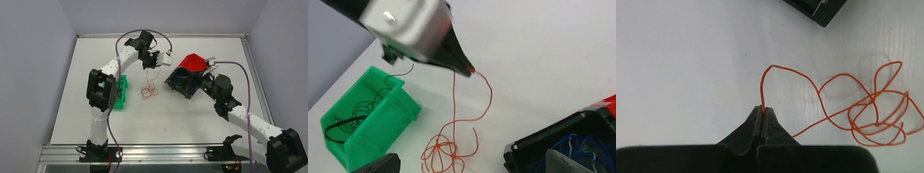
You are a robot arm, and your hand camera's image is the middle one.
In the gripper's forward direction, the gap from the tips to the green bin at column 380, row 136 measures 7.5 inches.
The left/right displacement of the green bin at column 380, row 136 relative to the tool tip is 6.7 inches left.
